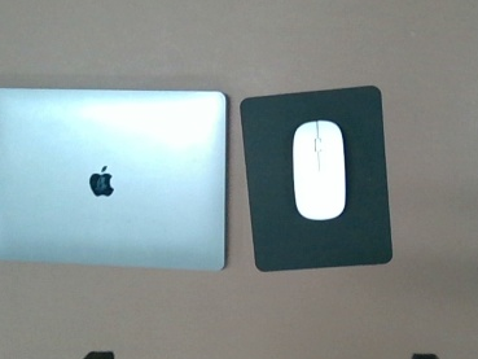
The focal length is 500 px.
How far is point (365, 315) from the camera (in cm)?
60.4
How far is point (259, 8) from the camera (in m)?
0.58
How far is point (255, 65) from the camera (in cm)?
58.3
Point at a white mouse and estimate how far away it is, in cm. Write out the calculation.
Pixel: (318, 139)
Endpoints: (319, 121), (319, 219)
Apparent span = 219 - 121 = 98 px
Real span ~ 11.3 cm
Depth = focal length * real span / apparent span = 500 * 11.3 / 98 = 57.7 cm
